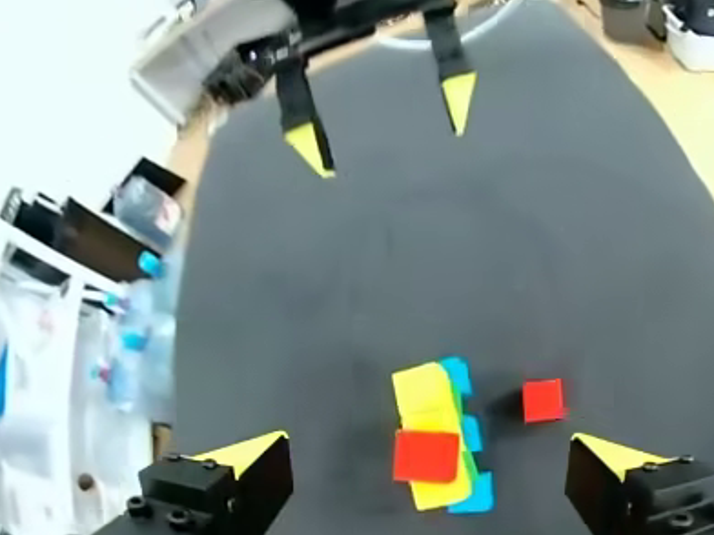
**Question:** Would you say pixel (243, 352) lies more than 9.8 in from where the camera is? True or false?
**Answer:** True

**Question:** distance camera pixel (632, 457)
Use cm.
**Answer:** About 6.7 cm

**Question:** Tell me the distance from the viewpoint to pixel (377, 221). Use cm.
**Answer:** About 42.0 cm

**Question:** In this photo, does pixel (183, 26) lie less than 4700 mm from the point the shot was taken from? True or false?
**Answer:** True

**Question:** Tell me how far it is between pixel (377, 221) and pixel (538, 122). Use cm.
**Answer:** About 21.8 cm

